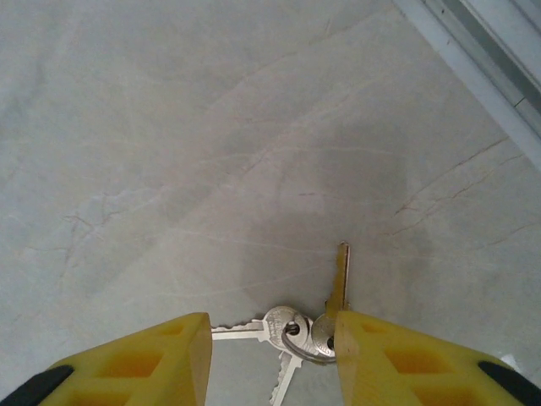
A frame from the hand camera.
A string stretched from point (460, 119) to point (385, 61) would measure 2.8 cm.
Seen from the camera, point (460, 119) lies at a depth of 9.6 cm.
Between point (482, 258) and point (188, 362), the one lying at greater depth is point (482, 258).
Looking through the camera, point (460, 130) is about 9.6 cm away.
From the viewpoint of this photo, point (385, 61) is 9.9 cm away.
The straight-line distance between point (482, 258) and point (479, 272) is 0.5 cm.
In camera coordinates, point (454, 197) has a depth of 9.9 cm.
